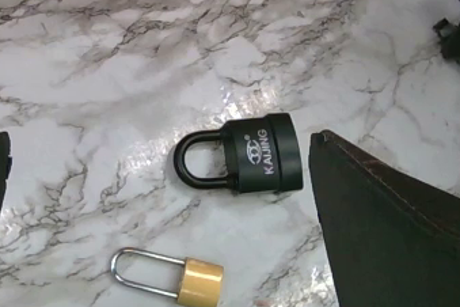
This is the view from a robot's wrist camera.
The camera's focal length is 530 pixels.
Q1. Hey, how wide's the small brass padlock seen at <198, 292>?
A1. 24 millimeters.

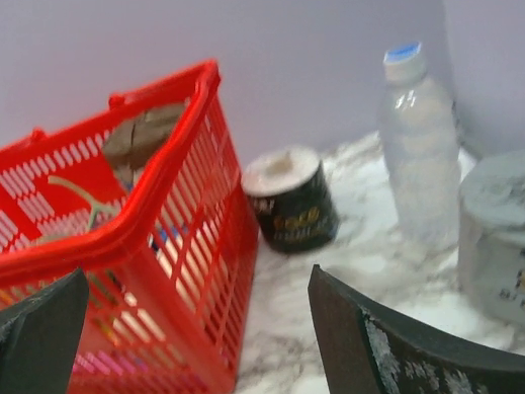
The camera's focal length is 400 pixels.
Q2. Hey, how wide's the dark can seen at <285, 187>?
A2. 89 millimeters.

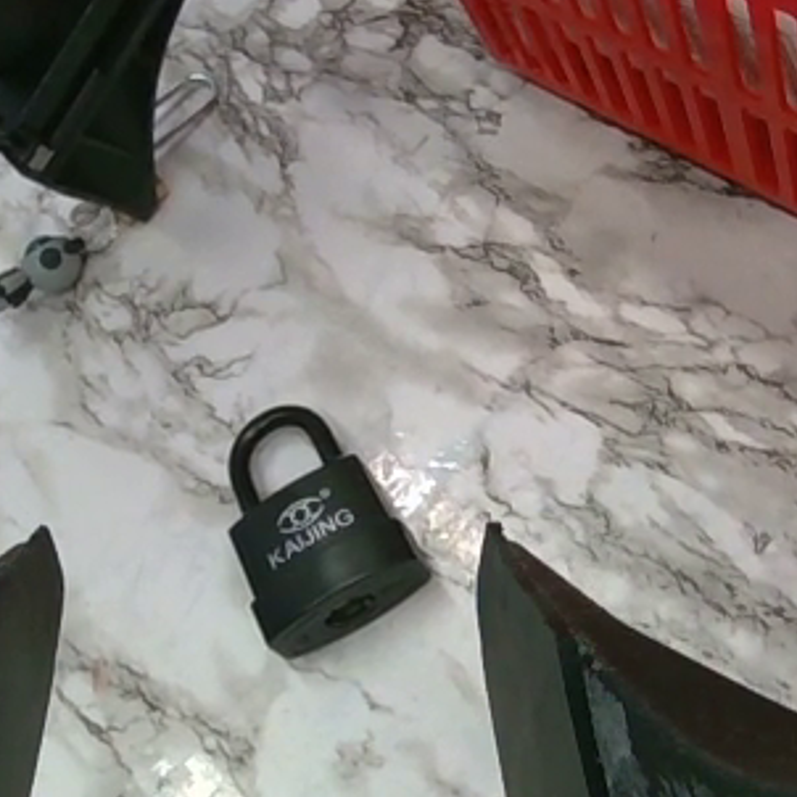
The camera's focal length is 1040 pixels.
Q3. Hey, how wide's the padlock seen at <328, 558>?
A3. 51 millimeters.

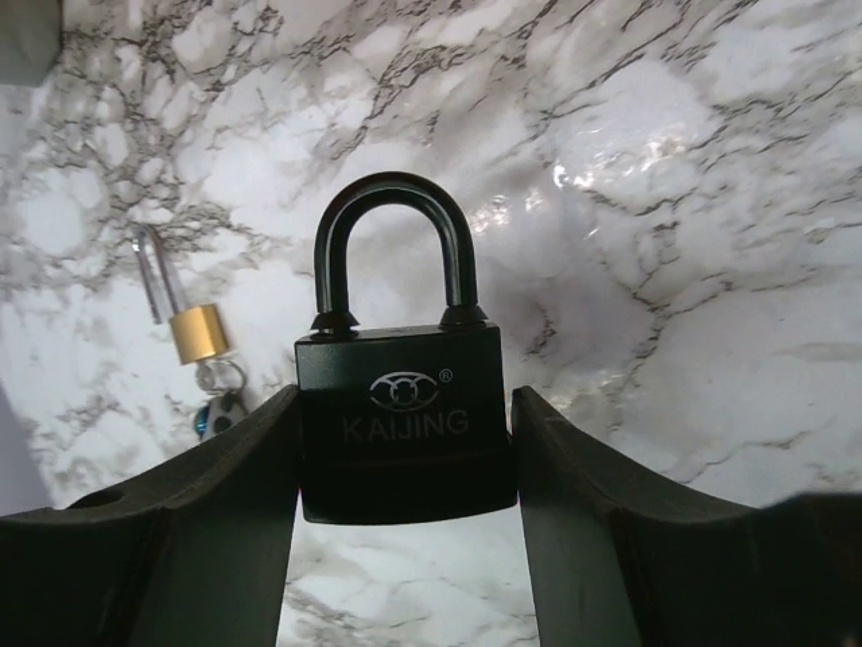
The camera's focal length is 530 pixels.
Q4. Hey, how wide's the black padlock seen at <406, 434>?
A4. 50 millimeters.

